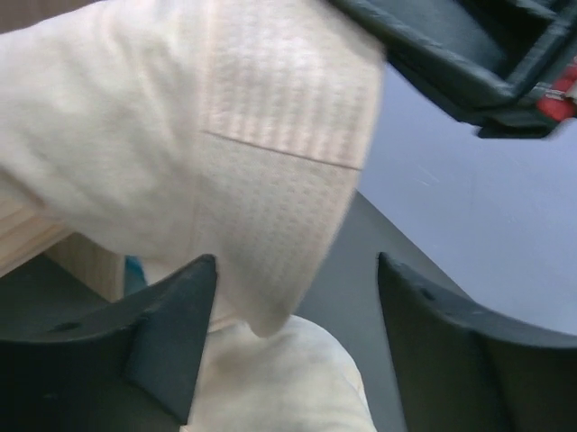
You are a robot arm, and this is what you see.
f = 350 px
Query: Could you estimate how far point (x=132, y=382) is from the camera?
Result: 76 millimeters
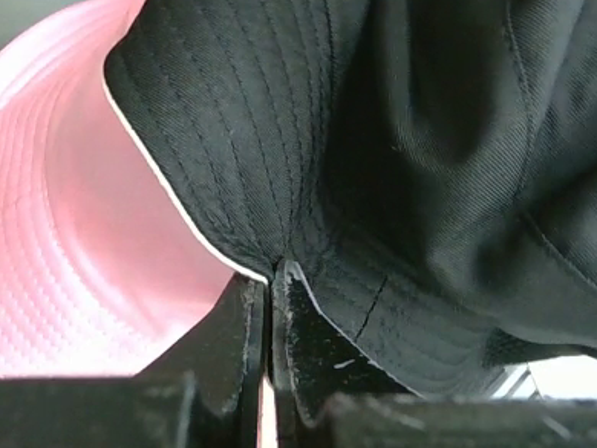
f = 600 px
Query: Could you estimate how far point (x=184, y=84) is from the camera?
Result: 131 millimeters
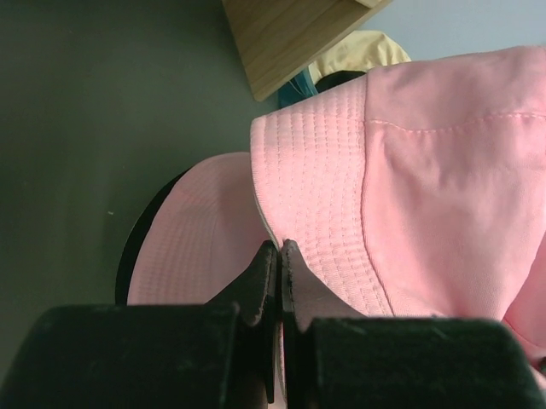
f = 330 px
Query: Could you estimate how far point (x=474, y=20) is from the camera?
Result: 691 millimeters
